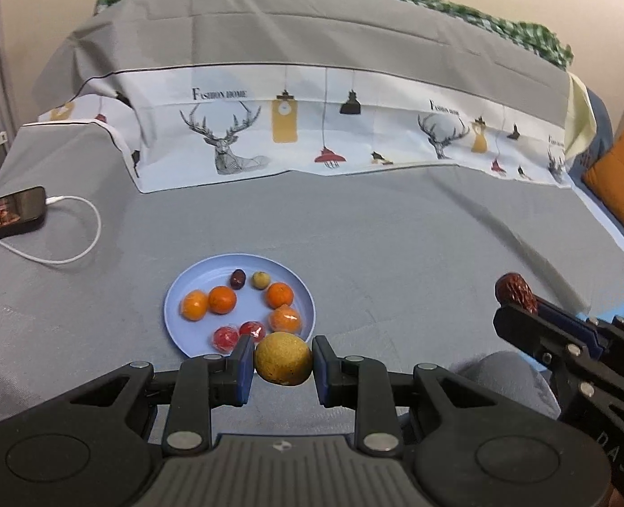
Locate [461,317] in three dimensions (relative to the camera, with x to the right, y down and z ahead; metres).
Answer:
(0.248, 0.103, 0.504)

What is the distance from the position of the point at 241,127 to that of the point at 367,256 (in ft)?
1.417

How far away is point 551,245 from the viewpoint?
0.704 metres

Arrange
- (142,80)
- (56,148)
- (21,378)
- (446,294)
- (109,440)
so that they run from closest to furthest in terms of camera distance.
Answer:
(109,440) → (21,378) → (56,148) → (446,294) → (142,80)

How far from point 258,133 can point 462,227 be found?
1.698 feet

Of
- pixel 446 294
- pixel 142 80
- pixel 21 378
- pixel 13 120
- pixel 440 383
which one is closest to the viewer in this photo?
pixel 440 383

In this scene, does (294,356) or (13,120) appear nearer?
(294,356)

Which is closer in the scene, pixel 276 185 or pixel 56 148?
pixel 56 148

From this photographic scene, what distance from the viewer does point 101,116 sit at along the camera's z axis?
0.506 m

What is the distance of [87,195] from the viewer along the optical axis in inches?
15.00

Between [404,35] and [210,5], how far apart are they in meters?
0.483

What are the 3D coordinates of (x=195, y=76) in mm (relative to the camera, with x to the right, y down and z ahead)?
(-253, -402, 644)

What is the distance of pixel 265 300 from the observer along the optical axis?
1.520ft

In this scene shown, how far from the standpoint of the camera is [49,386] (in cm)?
21.1

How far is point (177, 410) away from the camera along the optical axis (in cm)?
6.8

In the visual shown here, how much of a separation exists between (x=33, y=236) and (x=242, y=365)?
33.9 centimetres

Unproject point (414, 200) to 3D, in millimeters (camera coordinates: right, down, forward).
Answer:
(233, -120, 728)

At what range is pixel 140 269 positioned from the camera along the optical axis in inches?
17.49

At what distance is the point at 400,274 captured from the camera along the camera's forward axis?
554mm

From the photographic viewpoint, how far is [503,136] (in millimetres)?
930

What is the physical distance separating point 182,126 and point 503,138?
3.178 feet

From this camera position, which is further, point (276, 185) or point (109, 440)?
point (276, 185)

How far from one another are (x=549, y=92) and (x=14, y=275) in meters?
1.480
